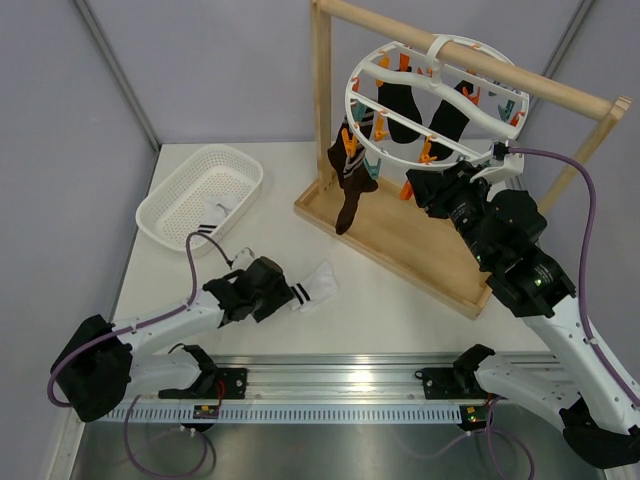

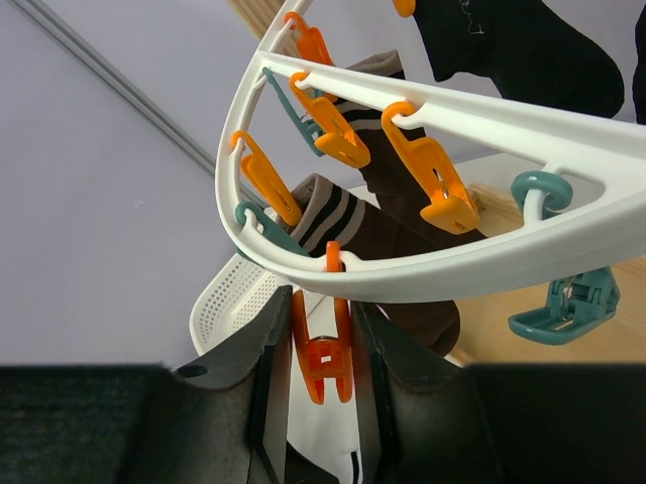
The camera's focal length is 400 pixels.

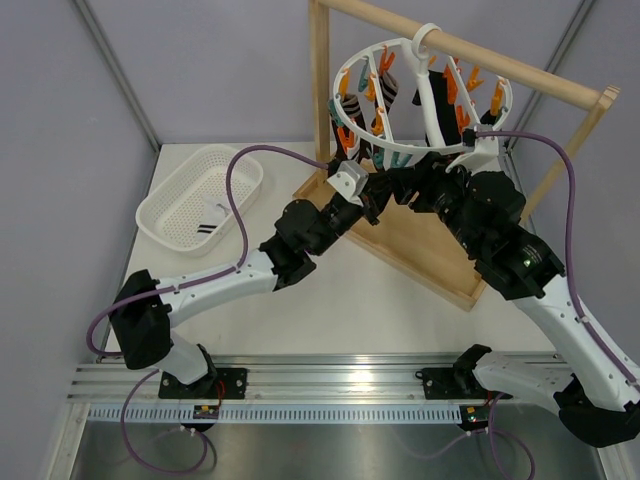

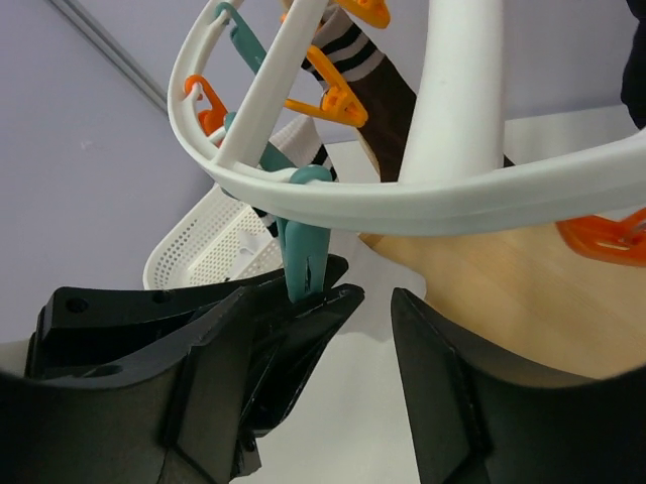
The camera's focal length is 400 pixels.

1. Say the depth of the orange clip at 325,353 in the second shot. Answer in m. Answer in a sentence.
Along the camera's viewing axis, the orange clip at 325,353 in the second shot is 0.137 metres out.
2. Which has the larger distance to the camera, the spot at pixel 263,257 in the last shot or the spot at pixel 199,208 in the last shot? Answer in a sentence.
Between the spot at pixel 263,257 in the last shot and the spot at pixel 199,208 in the last shot, the greater distance from the camera belongs to the spot at pixel 199,208 in the last shot.
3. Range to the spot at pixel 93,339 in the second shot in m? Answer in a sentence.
The estimated depth of the spot at pixel 93,339 in the second shot from the camera is 0.758 metres.
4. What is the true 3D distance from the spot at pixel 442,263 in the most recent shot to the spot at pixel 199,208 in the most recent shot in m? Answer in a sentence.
The segment joining the spot at pixel 442,263 in the most recent shot and the spot at pixel 199,208 in the most recent shot has a length of 0.507 metres.
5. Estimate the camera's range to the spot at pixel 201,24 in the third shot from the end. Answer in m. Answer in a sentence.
The spot at pixel 201,24 in the third shot from the end sits 0.662 metres from the camera.
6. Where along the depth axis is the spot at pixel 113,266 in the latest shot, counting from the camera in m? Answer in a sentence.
The spot at pixel 113,266 in the latest shot appears at a camera distance of 0.822 metres.
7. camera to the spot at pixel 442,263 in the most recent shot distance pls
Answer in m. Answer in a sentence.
The z-distance from the camera to the spot at pixel 442,263 in the most recent shot is 0.588 metres.
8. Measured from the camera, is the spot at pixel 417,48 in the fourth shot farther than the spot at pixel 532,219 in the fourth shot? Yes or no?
Yes.
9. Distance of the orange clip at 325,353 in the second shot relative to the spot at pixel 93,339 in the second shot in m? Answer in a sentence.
The orange clip at 325,353 in the second shot lies at a distance from the spot at pixel 93,339 in the second shot of about 0.780 metres.
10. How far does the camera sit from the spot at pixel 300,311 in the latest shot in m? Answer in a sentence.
The spot at pixel 300,311 in the latest shot lies at roughly 0.164 metres from the camera.
